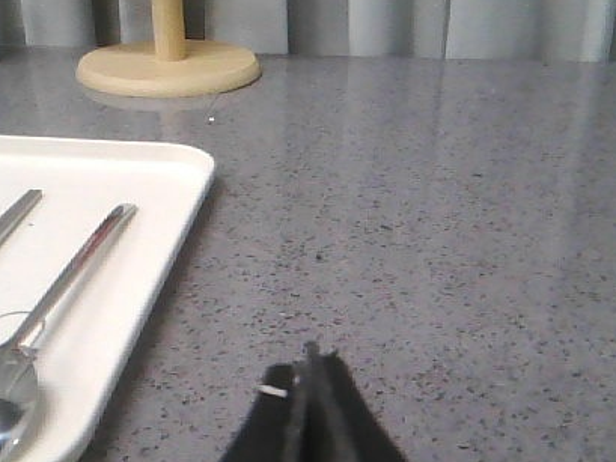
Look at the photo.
<question>How far from the camera would you say the spot at pixel 601,364 is?
[a] 0.068m [b] 0.268m [c] 0.135m</question>
<answer>[b]</answer>
<question>How far from the camera would you say the spot at pixel 494,54 is?
[a] 0.442m [b] 0.289m [c] 0.675m [d] 0.189m</question>
<answer>[c]</answer>
<question>How far from the camera would you say the spot at pixel 11,386 is?
[a] 0.234m [b] 0.077m [c] 0.135m</question>
<answer>[a]</answer>
<question>How far from the camera would you say the spot at pixel 184,59 is?
[a] 1.032m [b] 0.611m</question>
<answer>[b]</answer>
<question>How far from the camera would you say the spot at pixel 610,79 is?
[a] 0.332m [b] 0.627m</question>
<answer>[b]</answer>
